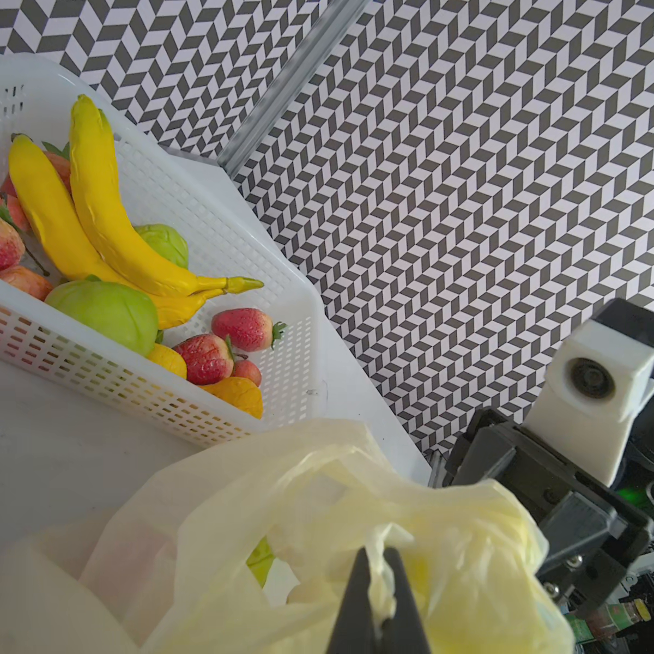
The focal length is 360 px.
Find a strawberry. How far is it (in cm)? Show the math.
Location: (251, 330)
Edge pixels: (218, 313), (274, 343)
Apparent size = sqrt((274 - 218)^2 + (343 - 313)^2) = 64 px
True size: about 7.5 cm
Depth = focal length * true size / apparent size = 360 * 7.5 / 64 = 42.2 cm
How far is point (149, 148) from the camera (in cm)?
38.3
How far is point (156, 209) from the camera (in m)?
0.411
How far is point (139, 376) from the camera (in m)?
0.272
